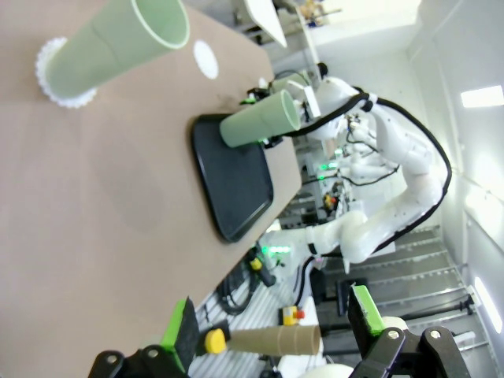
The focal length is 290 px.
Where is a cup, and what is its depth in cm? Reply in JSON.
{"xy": [273, 117], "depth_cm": 55.3}
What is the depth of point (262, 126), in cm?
56.9
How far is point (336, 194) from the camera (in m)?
2.497
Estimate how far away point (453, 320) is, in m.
2.836
